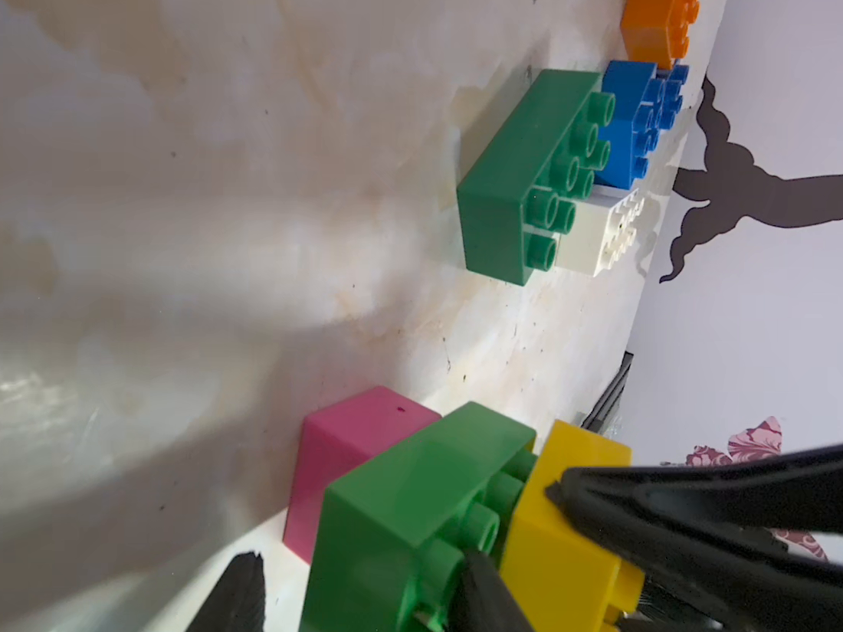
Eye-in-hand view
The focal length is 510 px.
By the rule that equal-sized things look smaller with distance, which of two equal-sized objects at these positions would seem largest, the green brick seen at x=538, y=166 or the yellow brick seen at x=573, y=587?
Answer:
the yellow brick
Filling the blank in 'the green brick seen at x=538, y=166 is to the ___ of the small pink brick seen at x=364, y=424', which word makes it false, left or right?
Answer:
left
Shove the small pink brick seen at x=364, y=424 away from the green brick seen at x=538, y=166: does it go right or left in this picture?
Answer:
left
